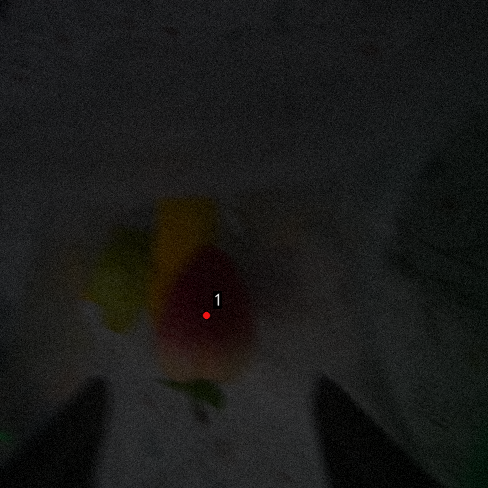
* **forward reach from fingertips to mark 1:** 5 cm.
